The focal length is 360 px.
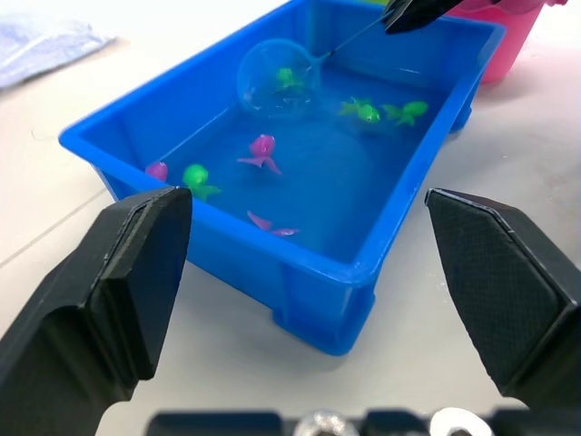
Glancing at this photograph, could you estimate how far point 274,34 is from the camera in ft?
1.013

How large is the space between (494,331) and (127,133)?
0.233 metres

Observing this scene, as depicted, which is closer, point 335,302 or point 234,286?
point 335,302

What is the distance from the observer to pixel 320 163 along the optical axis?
10.73 inches

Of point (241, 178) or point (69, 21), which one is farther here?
point (69, 21)

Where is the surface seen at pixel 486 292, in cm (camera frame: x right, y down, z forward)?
(4.0, 1.6, 7.2)

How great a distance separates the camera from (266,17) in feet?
0.972

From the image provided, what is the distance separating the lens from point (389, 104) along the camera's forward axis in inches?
12.64

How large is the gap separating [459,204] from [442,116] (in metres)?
0.156

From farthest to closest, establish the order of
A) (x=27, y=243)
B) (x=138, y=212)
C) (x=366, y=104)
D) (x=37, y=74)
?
(x=37, y=74), (x=366, y=104), (x=27, y=243), (x=138, y=212)

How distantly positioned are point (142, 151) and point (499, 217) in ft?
0.764

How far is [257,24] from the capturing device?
0.290 metres

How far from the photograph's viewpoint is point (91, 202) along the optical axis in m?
0.269

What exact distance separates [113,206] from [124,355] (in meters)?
0.029

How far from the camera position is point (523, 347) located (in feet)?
0.205

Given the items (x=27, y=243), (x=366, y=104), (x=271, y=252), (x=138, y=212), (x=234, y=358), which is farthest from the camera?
(x=366, y=104)

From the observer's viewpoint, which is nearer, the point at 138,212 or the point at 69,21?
the point at 138,212

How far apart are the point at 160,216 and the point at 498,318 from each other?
70 millimetres

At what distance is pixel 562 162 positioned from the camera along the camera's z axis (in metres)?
0.291

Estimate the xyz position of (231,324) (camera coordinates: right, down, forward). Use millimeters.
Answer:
(-33, 62, 204)

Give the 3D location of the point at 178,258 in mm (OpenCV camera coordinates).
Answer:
(-26, 10, 85)

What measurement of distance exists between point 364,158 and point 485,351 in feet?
0.713

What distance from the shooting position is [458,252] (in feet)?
0.274
